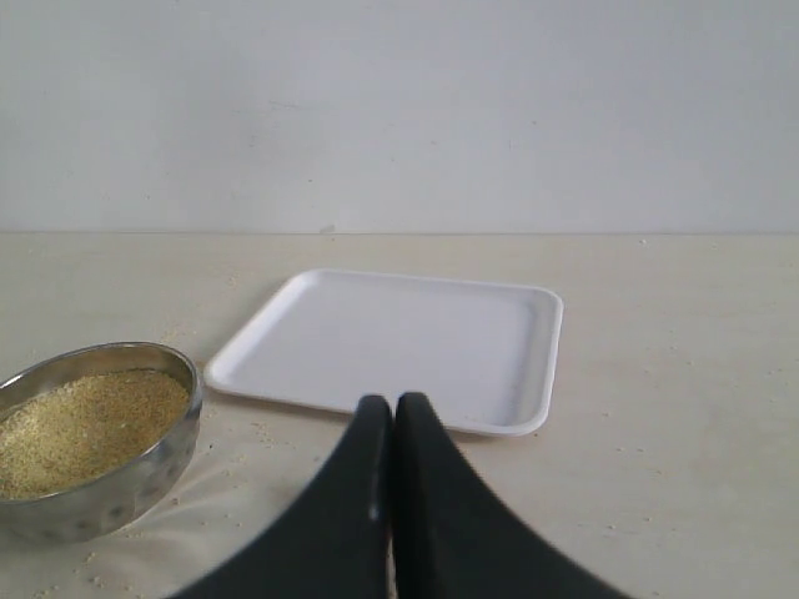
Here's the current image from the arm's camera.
Distance of the steel bowl at (x=81, y=512) from the gripper fingertips (millimetres)? No need to be exact. Just the number.
Answer: 266
